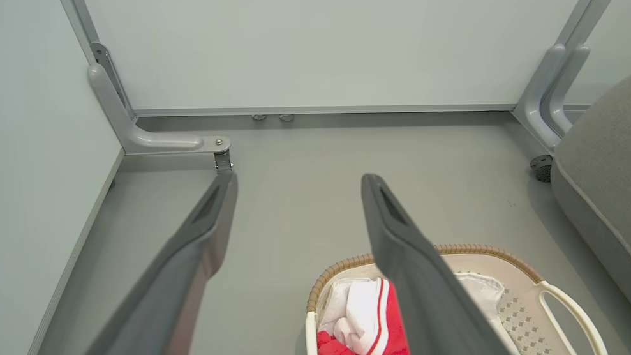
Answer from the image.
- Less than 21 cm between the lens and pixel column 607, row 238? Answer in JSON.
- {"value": false}
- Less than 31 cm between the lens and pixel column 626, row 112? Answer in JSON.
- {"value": false}
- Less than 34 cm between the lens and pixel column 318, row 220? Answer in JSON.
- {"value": false}
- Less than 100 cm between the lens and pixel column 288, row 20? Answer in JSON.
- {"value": true}
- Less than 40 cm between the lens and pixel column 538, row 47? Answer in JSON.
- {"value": false}
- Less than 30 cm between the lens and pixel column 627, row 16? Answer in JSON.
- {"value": false}
